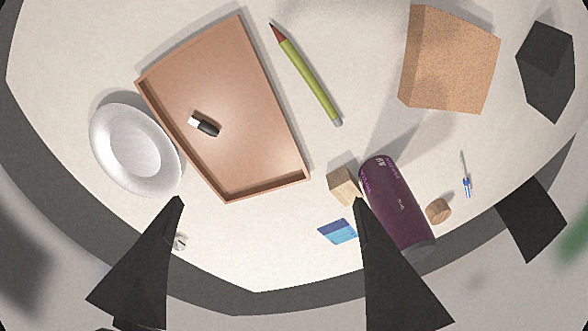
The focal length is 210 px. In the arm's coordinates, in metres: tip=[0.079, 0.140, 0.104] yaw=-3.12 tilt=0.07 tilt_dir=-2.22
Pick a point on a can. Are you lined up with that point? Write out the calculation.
Can: at (396, 208)
Going straight down, the gripper lands at: (270, 105)
Offset right in the picture ≈ 0.122 m
Offset up in the picture ≈ -0.070 m
Picture right, in the arm's axes = (cos(yaw), sin(yaw)) = (cos(-3.12), sin(-3.12)) = (-1.000, -0.022)
Picture up, in the arm's axes = (-sin(yaw), cos(yaw)) = (0.022, -1.000)
Move = offset right · picture right + offset up · picture up = 0.122 · (-1.000, -0.022) + (-0.070) · (0.022, -1.000) = (-0.124, 0.067) m
Target = tip + move = (0.079, 0.140) + (-0.124, 0.067) = (-0.045, 0.207) m
Length of the move = √((-0.124)² + 0.067²) = 0.141 m
Lined up (within 0.02 m)? 0.141 ≥ 0.02, so no
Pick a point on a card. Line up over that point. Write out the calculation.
Card: at (338, 232)
Going straight down, the gripper lands at: (270, 105)
Offset right in the picture ≈ 0.109 m
Offset up in the picture ≈ -0.247 m
Picture right, in the arm's axes = (cos(yaw), sin(yaw)) = (cos(-3.12), sin(-3.12)) = (-1.000, -0.022)
Picture up, in the arm's axes = (-sin(yaw), cos(yaw)) = (0.022, -1.000)
Move = offset right · picture right + offset up · picture up = 0.109 · (-1.000, -0.022) + (-0.247) · (0.022, -1.000) = (-0.114, 0.245) m
Target = tip + move = (0.079, 0.140) + (-0.114, 0.245) = (-0.035, 0.385) m
Length of the move = √((-0.114)² + 0.245²) = 0.270 m
Already lined up (within 0.02 m)? 0.270 ≥ 0.02, so no
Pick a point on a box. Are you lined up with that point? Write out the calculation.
Box: at (446, 62)
Going straight down, the gripper lands at: (270, 105)
Offset right in the picture ≈ 0.173 m
Offset up in the picture ≈ 0.068 m
Picture right, in the arm's axes = (cos(yaw), sin(yaw)) = (cos(-3.12), sin(-3.12)) = (-1.000, -0.022)
Picture up, in the arm's axes = (-sin(yaw), cos(yaw)) = (0.022, -1.000)
Move = offset right · picture right + offset up · picture up = 0.173 · (-1.000, -0.022) + 0.068 · (0.022, -1.000) = (-0.172, -0.072) m
Target = tip + move = (0.079, 0.140) + (-0.172, -0.072) = (-0.093, 0.068) m
Length of the move = √((-0.172)² + (-0.072)²) = 0.186 m
Lined up (within 0.02 m)? 0.186 ≥ 0.02, so no
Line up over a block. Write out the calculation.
Block: at (344, 186)
Going straight down, the gripper lands at: (270, 105)
Offset right in the picture ≈ 0.083 m
Offset up in the picture ≈ -0.093 m
Picture right, in the arm's axes = (cos(yaw), sin(yaw)) = (cos(-3.12), sin(-3.12)) = (-1.000, -0.022)
Picture up, in the arm's axes = (-sin(yaw), cos(yaw)) = (0.022, -1.000)
Move = offset right · picture right + offset up · picture up = 0.083 · (-1.000, -0.022) + (-0.093) · (0.022, -1.000) = (-0.085, 0.091) m
Target = tip + move = (0.079, 0.140) + (-0.085, 0.091) = (-0.006, 0.231) m
Length of the move = √((-0.085)² + 0.091²) = 0.125 m
Already lined up (within 0.02 m)? 0.125 ≥ 0.02, so no
